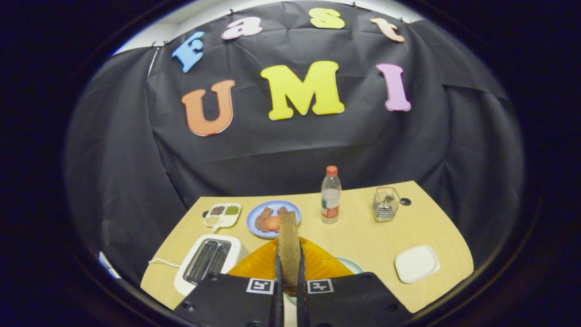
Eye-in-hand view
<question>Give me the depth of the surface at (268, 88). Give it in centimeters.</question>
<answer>66.4</answer>
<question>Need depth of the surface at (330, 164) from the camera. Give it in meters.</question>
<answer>0.779</answer>
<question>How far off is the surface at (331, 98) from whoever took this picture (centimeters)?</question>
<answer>66.3</answer>
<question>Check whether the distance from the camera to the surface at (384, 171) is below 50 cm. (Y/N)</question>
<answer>N</answer>
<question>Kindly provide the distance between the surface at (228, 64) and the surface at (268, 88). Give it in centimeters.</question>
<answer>29.8</answer>
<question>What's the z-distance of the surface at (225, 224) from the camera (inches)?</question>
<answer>21.0</answer>
